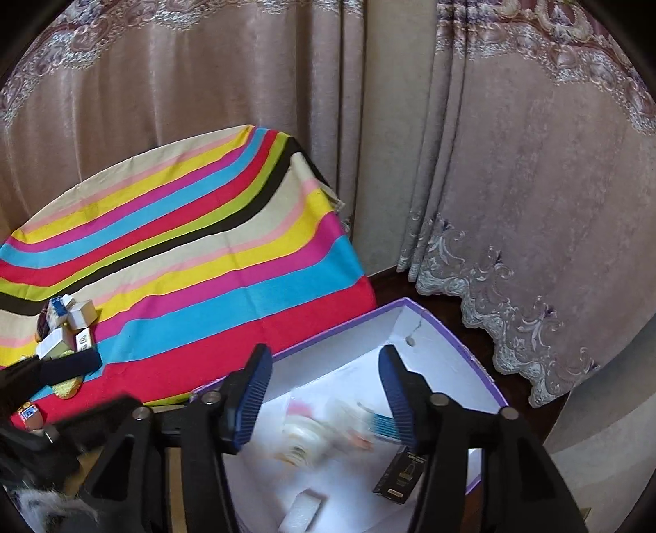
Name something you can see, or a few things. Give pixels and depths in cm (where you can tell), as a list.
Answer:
- black carton [404, 476]: 22.8 cm
- small white block [304, 511]

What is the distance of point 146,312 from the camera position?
30.6 centimetres

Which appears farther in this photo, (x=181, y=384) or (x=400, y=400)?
(x=181, y=384)

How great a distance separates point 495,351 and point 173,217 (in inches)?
46.14

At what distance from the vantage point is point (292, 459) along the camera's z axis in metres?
0.26

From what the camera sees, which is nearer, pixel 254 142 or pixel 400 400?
pixel 400 400

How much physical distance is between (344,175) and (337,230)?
0.38 metres

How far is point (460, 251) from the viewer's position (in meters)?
0.88

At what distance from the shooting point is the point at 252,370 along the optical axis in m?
0.10

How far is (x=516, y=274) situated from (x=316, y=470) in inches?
32.55

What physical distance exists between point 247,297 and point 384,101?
2.223 ft

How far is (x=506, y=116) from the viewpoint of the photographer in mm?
486

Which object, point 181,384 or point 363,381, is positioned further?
point 363,381

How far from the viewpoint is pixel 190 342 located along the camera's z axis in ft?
0.93

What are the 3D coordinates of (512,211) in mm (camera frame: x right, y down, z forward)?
(616, -235, 634)

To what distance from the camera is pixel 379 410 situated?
1.070 feet

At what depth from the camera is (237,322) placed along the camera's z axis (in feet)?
1.02

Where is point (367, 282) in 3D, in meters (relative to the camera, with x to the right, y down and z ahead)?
(0.062, -0.001, 0.353)
